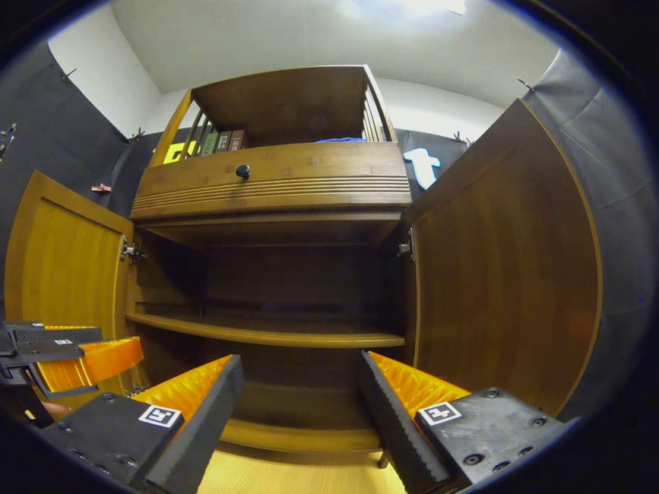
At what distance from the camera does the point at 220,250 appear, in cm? Its depth is about 70.1 cm.
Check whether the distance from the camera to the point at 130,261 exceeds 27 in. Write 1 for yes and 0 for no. 0
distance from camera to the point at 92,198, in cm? 70.1 cm.
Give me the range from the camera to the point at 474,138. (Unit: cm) Somewhere near 117.9 cm.
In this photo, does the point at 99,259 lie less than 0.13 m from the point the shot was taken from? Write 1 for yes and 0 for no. 0
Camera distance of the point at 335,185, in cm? About 38.2 cm from the camera.
